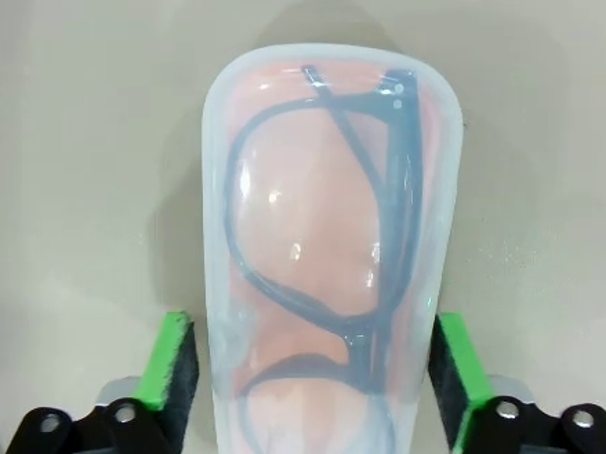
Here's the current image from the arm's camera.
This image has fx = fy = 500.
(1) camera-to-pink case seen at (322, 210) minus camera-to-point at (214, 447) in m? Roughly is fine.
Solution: -0.06 meters
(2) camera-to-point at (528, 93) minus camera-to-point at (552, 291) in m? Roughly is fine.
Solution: -0.02 meters
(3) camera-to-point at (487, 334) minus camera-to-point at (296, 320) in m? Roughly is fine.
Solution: 0.03 meters
